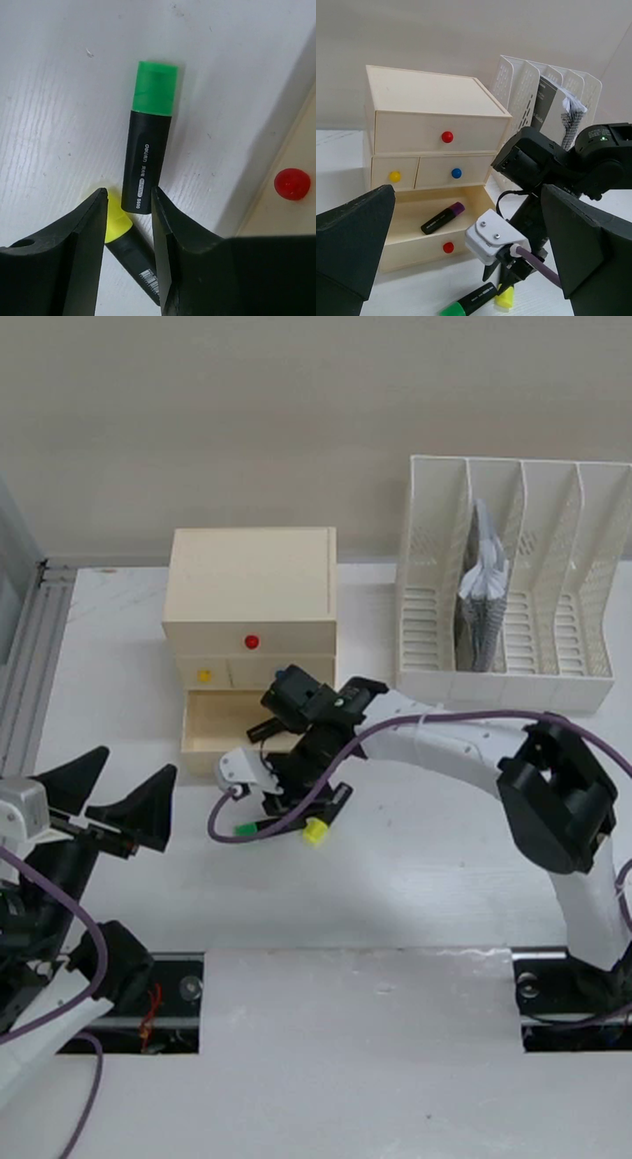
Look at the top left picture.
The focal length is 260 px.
* **the green highlighter located at column 147, row 138 horizontal side vs hand:** right
* **end effector to the green highlighter located at column 147, row 138 axial:** 41 millimeters
* **the yellow highlighter located at column 117, row 227 from gripper fingertips:** 50 millimeters
